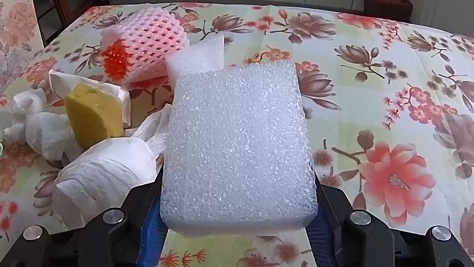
Question: Check whether the width of the white foam block at column 238, row 171 is under 10 centimetres. True or false?
Answer: True

Question: Which would the camera see as farther away: the white foam block at column 238, row 171 or the yellow sponge?
Answer: yellow sponge

